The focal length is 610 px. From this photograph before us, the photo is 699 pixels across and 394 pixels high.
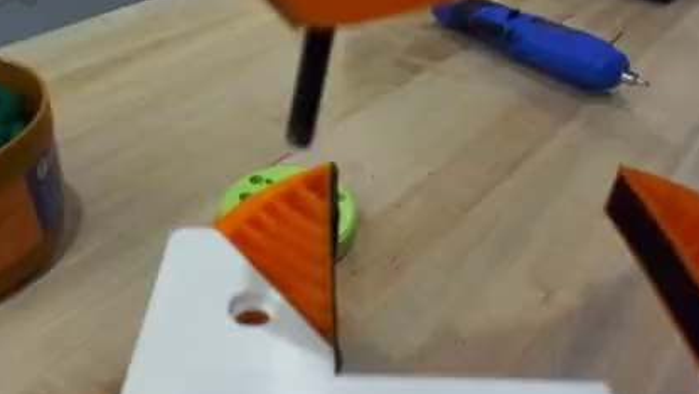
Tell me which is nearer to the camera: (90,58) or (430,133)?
(430,133)

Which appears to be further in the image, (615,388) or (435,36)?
(435,36)

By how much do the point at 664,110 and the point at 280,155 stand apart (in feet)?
1.15

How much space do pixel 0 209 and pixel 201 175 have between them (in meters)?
0.15

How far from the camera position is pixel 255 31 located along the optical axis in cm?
63.0

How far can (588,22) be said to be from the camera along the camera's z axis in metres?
0.69

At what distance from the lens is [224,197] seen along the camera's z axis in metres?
0.40

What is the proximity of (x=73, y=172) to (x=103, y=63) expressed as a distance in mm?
165

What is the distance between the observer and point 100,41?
0.60 meters

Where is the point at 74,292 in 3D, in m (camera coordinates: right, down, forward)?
(-0.163, 0.056, 0.362)

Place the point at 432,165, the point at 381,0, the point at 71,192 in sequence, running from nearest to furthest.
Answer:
1. the point at 381,0
2. the point at 71,192
3. the point at 432,165

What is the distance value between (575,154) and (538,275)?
0.14m

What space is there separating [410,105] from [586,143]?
149 millimetres

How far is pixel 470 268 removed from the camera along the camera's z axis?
15.61 inches

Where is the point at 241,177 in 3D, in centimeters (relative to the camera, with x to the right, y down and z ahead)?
(-8.0, -1.4, 45.0)

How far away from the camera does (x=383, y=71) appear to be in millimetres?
581

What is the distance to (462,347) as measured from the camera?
35.1 centimetres

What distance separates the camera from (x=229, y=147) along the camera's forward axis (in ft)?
1.57

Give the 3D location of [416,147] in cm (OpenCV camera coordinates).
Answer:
(5.4, -4.0, 49.2)

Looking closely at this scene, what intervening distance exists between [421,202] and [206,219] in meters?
0.15

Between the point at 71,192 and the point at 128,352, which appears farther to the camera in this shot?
the point at 71,192

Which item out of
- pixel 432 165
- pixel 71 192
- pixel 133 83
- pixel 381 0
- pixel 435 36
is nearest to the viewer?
pixel 381 0

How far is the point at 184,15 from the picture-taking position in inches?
25.58
